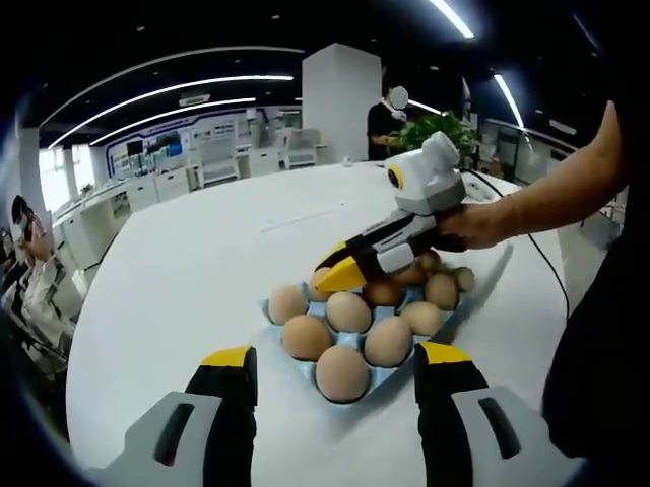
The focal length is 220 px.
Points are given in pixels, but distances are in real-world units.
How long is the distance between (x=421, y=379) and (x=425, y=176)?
174 millimetres

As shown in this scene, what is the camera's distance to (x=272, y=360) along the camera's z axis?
0.193m

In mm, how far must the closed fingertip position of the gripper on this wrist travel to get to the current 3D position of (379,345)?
64

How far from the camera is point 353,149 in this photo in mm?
2970

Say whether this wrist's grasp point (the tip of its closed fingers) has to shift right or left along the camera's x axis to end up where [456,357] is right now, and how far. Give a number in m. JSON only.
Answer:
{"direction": "right", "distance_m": 0.061}

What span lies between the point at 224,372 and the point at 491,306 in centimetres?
32.4

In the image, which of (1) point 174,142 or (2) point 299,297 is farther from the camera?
(1) point 174,142

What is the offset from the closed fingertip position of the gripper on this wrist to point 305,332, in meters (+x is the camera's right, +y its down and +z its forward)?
(-0.020, 0.022, 0.046)

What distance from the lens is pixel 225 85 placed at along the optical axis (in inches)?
158.67

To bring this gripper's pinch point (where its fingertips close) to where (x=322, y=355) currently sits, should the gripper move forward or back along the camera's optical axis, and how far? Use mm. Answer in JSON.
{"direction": "forward", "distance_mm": 29}

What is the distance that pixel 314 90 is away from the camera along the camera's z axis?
2.973m

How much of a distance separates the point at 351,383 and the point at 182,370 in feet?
0.601

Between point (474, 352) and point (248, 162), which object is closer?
point (474, 352)

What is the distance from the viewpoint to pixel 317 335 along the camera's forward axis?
172mm

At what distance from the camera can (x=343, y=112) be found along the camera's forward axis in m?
2.757

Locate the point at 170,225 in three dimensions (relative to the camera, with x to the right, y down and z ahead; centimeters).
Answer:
(-46.8, -6.0, 49.3)

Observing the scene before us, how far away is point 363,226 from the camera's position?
46.1 centimetres

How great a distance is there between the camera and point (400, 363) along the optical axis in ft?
0.519

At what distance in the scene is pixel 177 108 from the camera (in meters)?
3.903

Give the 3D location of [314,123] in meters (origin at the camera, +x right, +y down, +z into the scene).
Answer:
(-0.303, -2.097, 3.241)

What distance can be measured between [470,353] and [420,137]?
80.3 centimetres

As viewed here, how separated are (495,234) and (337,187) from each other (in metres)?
0.608

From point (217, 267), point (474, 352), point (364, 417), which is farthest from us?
point (217, 267)

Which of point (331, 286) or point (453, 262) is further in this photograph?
point (453, 262)

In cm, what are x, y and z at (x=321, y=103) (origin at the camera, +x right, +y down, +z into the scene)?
(-17.3, -230.9, 294.6)

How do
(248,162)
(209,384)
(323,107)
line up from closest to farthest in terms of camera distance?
(209,384), (248,162), (323,107)

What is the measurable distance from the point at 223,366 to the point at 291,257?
288 mm
